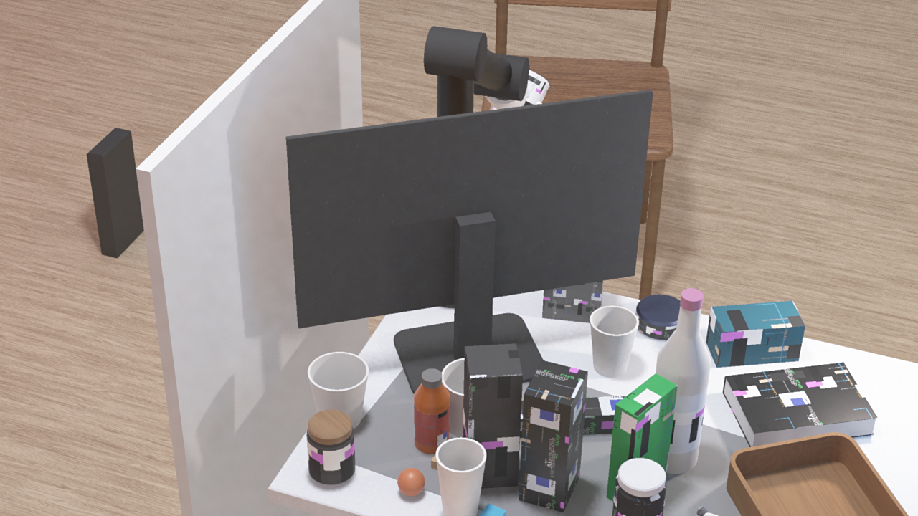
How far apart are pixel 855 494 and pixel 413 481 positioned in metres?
0.64

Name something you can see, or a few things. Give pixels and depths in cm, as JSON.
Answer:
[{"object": "ball", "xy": [411, 481], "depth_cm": 217.1}, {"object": "jar", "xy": [330, 447], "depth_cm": 216.4}]

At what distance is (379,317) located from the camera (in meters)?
3.64

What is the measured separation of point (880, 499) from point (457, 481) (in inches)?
23.75

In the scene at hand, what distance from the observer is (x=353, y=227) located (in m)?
2.24

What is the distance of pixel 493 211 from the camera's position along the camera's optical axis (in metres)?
2.29

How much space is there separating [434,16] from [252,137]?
279.5 centimetres

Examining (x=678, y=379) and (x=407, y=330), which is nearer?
(x=678, y=379)

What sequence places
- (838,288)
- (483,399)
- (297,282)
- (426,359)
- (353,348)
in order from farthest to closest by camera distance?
(838,288), (353,348), (426,359), (297,282), (483,399)

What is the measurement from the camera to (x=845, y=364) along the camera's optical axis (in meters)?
2.45

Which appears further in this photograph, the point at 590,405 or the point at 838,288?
the point at 838,288

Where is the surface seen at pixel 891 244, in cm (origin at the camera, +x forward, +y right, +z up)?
(391.4, 110.7, 3.4)

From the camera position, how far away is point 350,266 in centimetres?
228.0

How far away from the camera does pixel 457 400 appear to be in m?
2.26

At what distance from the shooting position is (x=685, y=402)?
2158 mm

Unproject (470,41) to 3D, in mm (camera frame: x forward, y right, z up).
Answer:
(2287, 17, 325)

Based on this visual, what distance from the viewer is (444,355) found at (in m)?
2.44

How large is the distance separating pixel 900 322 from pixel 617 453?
5.684ft
